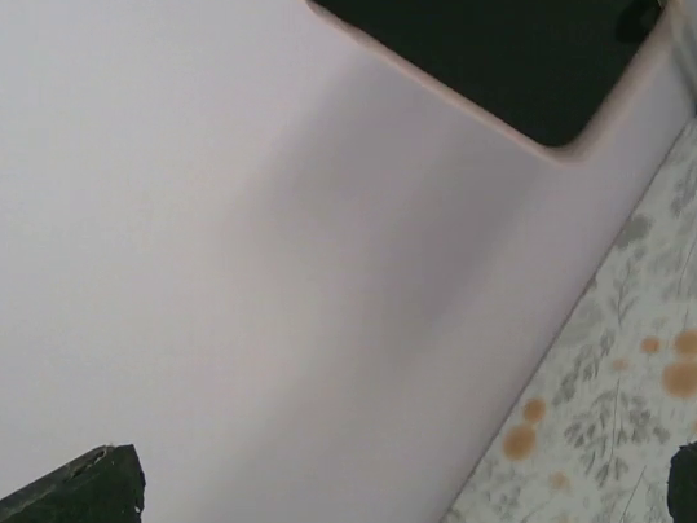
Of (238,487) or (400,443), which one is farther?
(400,443)

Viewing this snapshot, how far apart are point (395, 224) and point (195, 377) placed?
22.3cm

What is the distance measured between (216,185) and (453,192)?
236 millimetres

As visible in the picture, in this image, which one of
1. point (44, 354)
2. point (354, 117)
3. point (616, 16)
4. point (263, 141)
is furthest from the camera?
point (354, 117)

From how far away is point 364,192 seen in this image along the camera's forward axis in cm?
51.4

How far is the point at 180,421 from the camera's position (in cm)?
46.0

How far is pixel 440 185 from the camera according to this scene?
0.553 metres

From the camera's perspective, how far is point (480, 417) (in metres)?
0.618

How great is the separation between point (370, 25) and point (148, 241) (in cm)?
26.8

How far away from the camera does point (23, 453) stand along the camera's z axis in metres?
0.415

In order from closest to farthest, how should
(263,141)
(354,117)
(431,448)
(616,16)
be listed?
(616,16)
(263,141)
(354,117)
(431,448)

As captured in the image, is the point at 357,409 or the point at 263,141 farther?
the point at 357,409

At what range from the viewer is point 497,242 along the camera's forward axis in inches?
23.56

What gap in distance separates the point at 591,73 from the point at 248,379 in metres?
0.372

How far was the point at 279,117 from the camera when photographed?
473 mm

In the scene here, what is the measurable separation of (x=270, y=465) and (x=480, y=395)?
0.807ft

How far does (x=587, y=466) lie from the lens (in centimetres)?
52.2

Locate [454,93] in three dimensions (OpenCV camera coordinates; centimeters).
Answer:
(4.6, -7.2, 23.9)

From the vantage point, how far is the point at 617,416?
1.748 feet

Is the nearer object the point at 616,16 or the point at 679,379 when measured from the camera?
the point at 616,16

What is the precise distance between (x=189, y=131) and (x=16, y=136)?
0.114 metres

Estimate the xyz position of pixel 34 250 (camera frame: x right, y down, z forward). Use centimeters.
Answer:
(-21.9, -0.7, 40.9)

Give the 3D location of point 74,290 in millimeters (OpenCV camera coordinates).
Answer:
(-198, 21, 422)
